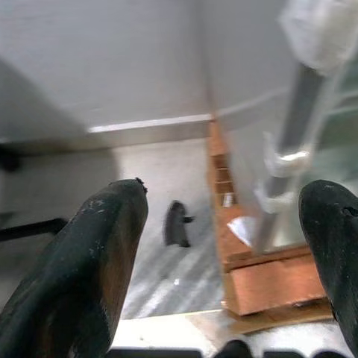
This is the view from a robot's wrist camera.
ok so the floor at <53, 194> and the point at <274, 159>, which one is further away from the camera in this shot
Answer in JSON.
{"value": "floor at <53, 194>"}

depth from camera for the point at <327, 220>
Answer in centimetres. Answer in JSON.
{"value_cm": 7.7}

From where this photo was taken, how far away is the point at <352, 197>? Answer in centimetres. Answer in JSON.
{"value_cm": 7.4}

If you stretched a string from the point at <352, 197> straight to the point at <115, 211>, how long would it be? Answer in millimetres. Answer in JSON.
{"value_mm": 60}

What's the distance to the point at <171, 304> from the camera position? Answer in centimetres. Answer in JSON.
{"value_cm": 70.8}

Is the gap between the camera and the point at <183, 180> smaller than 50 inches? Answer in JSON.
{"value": true}

